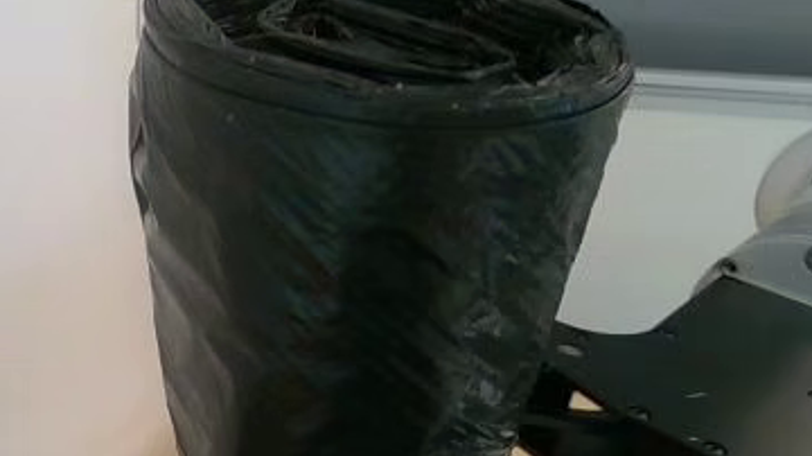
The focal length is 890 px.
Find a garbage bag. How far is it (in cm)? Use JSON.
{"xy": [371, 132], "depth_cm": 7.3}
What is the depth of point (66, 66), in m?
0.393
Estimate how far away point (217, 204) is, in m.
0.084
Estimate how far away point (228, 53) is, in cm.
7.6
